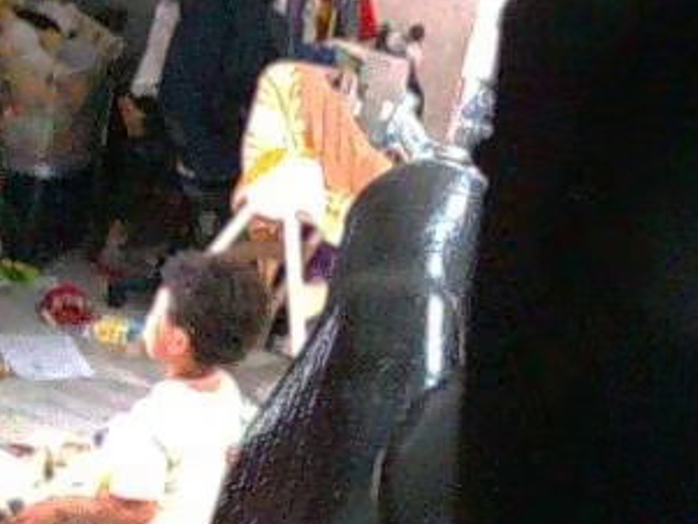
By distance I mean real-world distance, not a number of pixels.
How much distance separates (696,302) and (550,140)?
13 millimetres

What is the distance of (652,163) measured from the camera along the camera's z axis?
5.4cm

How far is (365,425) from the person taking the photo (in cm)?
6.7

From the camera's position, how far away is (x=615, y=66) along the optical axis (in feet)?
0.176

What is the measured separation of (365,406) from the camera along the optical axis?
6.8cm

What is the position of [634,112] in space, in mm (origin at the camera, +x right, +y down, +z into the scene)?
(17, -9, 54)

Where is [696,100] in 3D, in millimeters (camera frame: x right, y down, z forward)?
(20, -9, 53)

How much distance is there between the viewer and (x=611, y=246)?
55 mm

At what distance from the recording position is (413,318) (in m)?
0.076

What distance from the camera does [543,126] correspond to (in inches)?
2.17

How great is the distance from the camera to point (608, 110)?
5.4 cm

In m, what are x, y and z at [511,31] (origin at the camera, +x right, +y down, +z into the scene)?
(0.010, -0.014, 0.055)

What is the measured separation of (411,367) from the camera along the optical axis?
7.1cm
